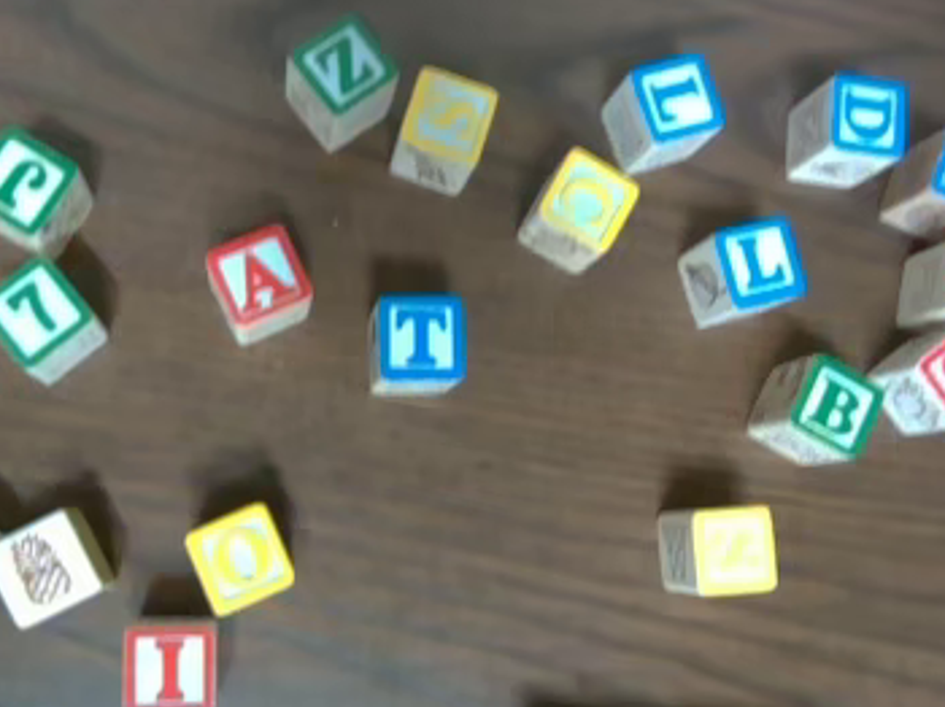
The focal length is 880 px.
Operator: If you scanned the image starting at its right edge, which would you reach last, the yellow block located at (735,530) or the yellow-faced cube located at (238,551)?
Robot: The yellow-faced cube.
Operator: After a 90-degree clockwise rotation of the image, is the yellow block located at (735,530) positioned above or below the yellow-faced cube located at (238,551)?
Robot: Below.
